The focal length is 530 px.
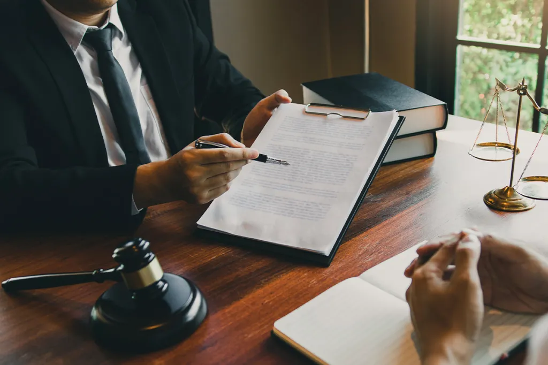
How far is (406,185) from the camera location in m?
1.17

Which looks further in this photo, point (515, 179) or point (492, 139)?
point (492, 139)

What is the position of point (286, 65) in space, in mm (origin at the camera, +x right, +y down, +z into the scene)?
(69, -642, 2904)

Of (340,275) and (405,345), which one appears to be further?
(340,275)

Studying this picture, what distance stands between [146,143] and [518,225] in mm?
1065

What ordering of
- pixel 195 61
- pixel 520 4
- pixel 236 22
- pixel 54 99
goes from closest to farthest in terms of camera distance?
pixel 54 99
pixel 195 61
pixel 520 4
pixel 236 22

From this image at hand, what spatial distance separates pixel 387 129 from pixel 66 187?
67 centimetres

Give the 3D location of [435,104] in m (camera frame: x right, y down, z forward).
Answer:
(0.39, -0.19, 1.27)

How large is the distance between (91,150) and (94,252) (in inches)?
18.8

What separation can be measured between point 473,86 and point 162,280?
2000 millimetres

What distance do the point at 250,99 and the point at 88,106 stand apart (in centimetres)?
51

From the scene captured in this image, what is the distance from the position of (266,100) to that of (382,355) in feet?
2.68

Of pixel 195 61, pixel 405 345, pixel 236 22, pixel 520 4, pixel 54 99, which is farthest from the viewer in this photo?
pixel 236 22

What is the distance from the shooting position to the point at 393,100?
1.31 m

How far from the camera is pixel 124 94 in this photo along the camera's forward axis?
1439mm

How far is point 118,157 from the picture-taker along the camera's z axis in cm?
150

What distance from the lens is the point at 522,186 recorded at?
109 cm

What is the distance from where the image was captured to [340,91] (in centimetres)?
138

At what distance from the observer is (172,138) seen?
5.31 feet

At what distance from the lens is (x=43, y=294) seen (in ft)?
2.92

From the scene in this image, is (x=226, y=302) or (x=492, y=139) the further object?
(x=492, y=139)

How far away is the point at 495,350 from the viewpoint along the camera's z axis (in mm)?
652

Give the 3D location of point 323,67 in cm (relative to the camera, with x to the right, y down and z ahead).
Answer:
(28, -65, 301)
